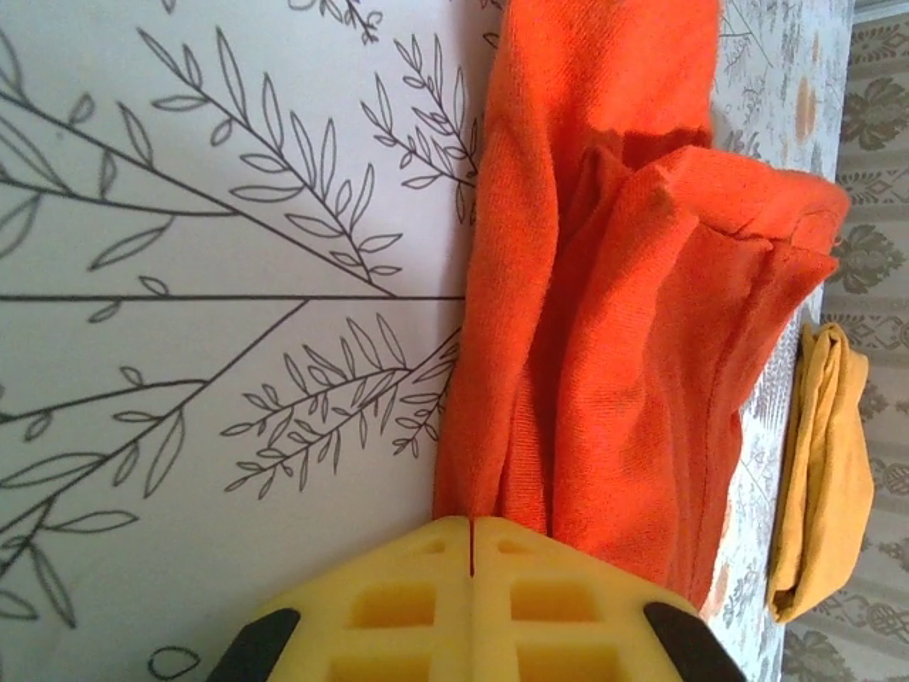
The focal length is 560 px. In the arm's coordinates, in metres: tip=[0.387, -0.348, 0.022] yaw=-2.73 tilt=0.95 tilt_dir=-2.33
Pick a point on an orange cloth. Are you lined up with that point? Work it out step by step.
Orange cloth: pixel (645, 262)
Where the gripper would land if lowered straight down: (441, 533)
Gap right in the picture ≈ 0.022 m
Gap up in the picture ≈ 0.047 m
Picture right, in the arm's axes = (cos(yaw), sin(yaw)) = (cos(-2.73), sin(-2.73)) = (-0.916, -0.400)
Picture up, in the arm's axes = (-sin(yaw), cos(yaw)) = (0.400, -0.916)
Move = gap right · picture right + gap up · picture up = 0.022 · (-0.916, -0.400) + 0.047 · (0.400, -0.916) = (-0.001, -0.052) m
Goal = tip + move = (0.387, -0.348) + (-0.001, -0.052) = (0.386, -0.400) m
Distance to move = √((-0.001)² + (-0.052)²) = 0.052 m
Lined up (within 0.02 m)? 0.052 ≥ 0.02, so no
